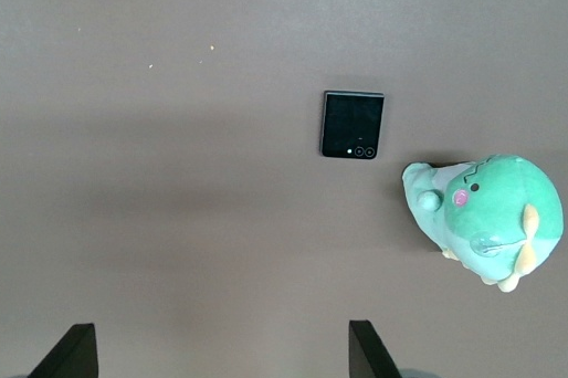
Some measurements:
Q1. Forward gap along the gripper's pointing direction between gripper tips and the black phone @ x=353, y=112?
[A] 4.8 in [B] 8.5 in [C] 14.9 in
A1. [C] 14.9 in

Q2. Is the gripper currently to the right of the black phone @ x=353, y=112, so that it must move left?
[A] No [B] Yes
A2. [A] No

